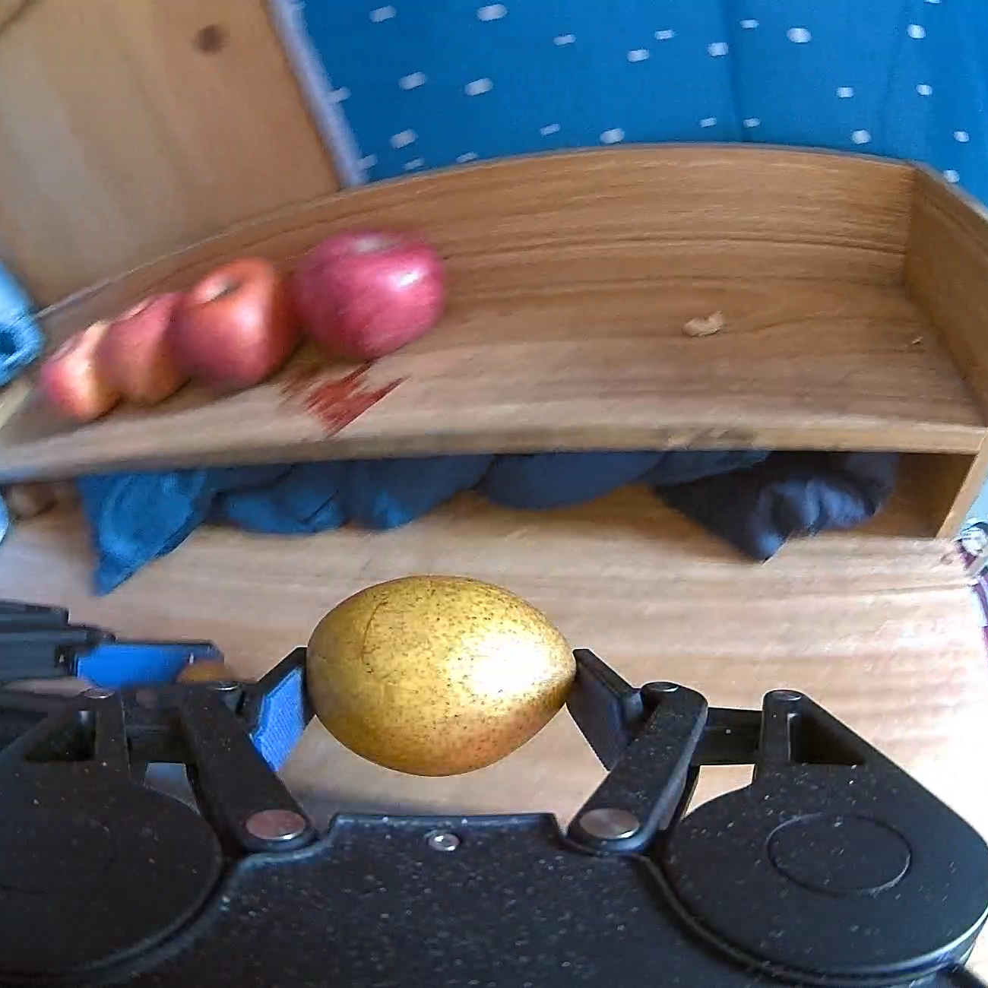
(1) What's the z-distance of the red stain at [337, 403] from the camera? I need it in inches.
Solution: Close to 10.0 in.
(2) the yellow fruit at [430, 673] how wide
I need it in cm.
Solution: Probably around 6.1 cm.
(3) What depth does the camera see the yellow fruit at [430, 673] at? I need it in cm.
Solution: That's 11.5 cm.
